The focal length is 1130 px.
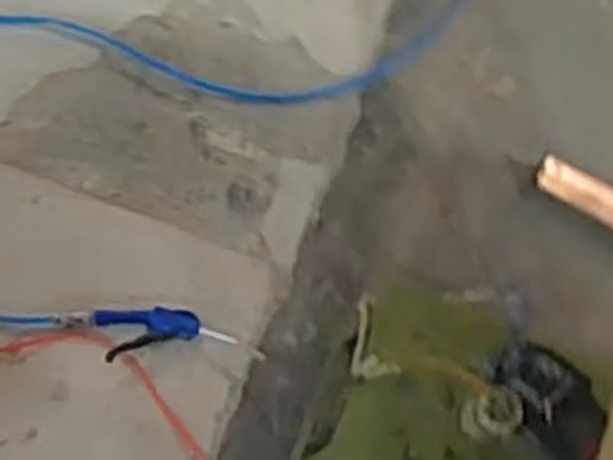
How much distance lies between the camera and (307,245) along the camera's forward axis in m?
1.54

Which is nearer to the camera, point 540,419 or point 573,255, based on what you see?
point 540,419

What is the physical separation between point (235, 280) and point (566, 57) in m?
0.60

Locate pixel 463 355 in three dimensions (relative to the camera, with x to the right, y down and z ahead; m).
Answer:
(0.158, 0.128, 1.168)

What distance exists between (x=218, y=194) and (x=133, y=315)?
0.22 metres

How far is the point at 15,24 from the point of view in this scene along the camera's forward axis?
160.6 cm

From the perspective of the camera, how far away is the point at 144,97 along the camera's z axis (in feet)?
5.26

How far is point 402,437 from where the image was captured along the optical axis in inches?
47.07

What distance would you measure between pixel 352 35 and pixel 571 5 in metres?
0.33

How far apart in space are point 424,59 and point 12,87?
1.891ft

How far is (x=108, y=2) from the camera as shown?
1.62 metres

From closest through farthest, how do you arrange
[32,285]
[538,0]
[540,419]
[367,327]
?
[540,419] < [367,327] < [32,285] < [538,0]

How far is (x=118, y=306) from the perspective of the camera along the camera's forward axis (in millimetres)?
1517

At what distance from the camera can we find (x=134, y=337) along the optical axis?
4.754 feet

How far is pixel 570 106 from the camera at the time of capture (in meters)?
1.72

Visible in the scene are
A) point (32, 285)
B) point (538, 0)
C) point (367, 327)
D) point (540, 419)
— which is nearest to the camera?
point (540, 419)

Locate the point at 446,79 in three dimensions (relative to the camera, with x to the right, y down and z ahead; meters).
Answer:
(0.190, -0.206, 1.619)

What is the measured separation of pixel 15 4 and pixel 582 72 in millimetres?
821

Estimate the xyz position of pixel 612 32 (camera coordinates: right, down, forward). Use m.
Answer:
(0.431, -0.278, 1.713)

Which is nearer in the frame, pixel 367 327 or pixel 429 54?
pixel 367 327

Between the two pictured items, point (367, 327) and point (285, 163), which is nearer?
point (367, 327)

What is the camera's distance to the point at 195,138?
1591 mm

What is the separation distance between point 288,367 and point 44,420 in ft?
1.08
